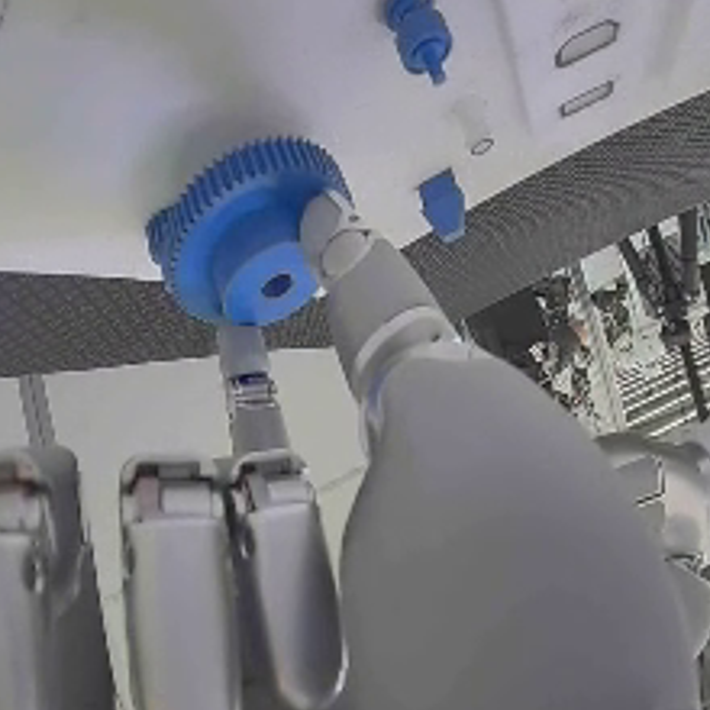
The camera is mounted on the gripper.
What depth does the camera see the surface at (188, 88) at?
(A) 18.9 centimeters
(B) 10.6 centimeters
B
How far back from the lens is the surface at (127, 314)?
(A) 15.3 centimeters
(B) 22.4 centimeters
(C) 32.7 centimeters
B
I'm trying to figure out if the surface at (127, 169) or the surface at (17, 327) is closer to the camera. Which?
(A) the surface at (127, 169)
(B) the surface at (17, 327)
A
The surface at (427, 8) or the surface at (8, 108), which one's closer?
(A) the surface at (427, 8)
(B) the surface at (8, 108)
B
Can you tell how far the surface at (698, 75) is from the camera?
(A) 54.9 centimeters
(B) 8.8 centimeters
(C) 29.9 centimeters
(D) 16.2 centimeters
D
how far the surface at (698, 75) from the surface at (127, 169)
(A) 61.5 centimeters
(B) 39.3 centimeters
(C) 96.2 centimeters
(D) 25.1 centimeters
D
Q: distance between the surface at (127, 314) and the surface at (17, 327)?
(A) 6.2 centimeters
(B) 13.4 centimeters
A
